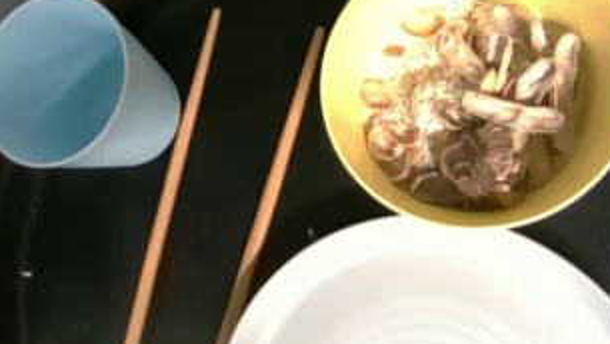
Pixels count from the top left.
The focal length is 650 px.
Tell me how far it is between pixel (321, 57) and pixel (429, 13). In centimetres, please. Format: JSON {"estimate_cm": 5.6}
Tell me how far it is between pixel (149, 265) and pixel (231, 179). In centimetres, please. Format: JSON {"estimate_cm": 6.2}
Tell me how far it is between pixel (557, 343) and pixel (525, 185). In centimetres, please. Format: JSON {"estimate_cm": 6.7}
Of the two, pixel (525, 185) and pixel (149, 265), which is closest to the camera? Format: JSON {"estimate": "pixel (525, 185)"}
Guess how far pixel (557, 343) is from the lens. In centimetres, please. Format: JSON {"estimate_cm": 28.9}
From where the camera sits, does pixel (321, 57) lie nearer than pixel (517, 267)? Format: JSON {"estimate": false}
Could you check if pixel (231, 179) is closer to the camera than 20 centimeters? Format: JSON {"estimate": false}
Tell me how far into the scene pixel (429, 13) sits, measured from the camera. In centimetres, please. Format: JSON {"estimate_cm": 30.6}
